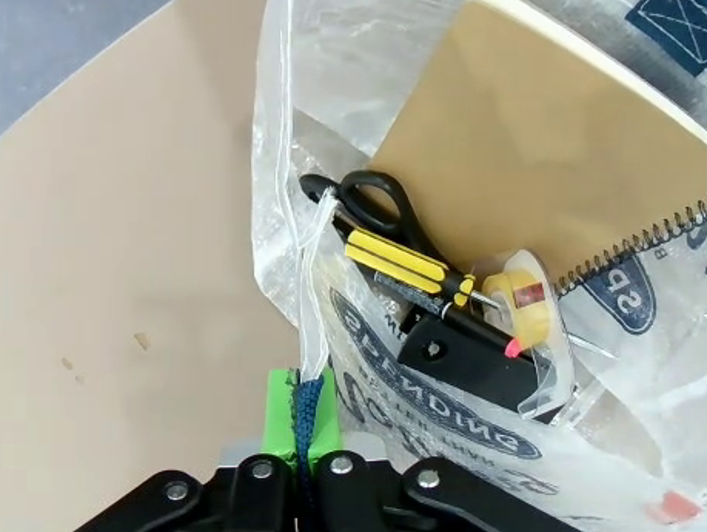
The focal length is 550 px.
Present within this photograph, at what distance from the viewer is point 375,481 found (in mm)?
105

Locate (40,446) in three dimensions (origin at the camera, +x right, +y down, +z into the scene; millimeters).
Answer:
(-226, 131, 345)

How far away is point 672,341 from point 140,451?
0.354 metres

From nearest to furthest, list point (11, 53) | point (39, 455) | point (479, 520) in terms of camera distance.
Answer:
point (479, 520) < point (39, 455) < point (11, 53)

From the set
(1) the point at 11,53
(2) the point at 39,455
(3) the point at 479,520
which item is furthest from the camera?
(1) the point at 11,53

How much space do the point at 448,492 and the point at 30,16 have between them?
1.700 meters

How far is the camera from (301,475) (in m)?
0.117

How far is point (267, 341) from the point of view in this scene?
360 millimetres

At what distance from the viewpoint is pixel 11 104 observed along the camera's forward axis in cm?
128.3

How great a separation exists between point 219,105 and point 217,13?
0.074 meters

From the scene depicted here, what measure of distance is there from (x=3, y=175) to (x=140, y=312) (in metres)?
0.152

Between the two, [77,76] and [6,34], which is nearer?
[77,76]

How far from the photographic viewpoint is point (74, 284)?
1.159 ft

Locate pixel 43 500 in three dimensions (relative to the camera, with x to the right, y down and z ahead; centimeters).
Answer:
(-22.8, 17.4, 34.2)

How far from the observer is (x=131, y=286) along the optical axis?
356mm

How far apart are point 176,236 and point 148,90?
0.356ft

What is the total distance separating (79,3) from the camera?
1.306m

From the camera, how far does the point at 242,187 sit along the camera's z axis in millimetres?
365

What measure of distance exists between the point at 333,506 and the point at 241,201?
0.291 metres

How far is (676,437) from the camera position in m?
0.310

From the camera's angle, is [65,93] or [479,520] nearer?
[479,520]

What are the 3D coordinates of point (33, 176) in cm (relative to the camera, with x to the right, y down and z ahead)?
(-23.2, -6.6, 35.4)

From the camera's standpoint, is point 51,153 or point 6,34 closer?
point 51,153
